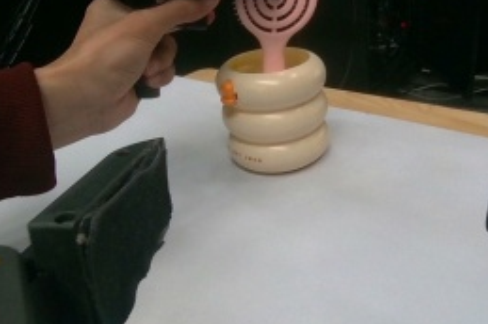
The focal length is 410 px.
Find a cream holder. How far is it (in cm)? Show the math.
Pixel: (276, 100)
Edges: (223, 114), (326, 107)
Span in the image = √((326 - 223)² + (114 - 107)²) = 103 px
Physical span ≈ 9.6 cm
Distance from the camera = focal length × physical span / span in the image = 410 × 9.6 / 103 = 38.2 cm
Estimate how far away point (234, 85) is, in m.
0.355
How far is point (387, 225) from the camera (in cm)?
31.3
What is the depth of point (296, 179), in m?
0.379
